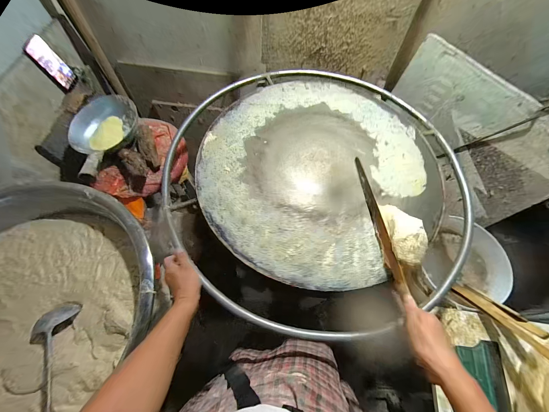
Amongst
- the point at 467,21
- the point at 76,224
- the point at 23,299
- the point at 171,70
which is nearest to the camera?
the point at 23,299

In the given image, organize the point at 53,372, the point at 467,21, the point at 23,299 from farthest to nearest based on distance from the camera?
the point at 467,21, the point at 23,299, the point at 53,372

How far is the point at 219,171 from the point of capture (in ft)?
1.966

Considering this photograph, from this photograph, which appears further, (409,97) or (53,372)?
(409,97)

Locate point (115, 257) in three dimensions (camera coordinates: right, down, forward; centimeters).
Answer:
(-40.8, 13.1, 59.7)

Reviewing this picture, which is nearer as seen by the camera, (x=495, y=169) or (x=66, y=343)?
(x=66, y=343)

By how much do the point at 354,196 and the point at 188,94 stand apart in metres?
0.920

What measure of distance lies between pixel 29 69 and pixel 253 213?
0.889 m

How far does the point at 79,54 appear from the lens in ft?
2.889

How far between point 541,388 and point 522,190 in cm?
53.1

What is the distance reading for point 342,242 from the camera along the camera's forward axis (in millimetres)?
524

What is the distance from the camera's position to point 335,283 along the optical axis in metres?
0.486

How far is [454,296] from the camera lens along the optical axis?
2.271ft

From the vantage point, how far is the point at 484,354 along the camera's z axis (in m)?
0.598

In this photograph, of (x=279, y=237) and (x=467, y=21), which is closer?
(x=279, y=237)

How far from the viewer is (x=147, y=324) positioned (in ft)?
1.573

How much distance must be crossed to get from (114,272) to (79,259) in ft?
0.316

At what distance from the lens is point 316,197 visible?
0.569 metres

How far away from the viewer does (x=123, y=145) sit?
2.404 feet

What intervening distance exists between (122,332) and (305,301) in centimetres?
89.6

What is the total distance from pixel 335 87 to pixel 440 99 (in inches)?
15.23

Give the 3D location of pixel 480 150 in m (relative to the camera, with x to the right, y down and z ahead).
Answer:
(0.680, -0.184, 0.771)

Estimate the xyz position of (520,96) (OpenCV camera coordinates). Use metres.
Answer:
(0.683, -0.303, 0.647)
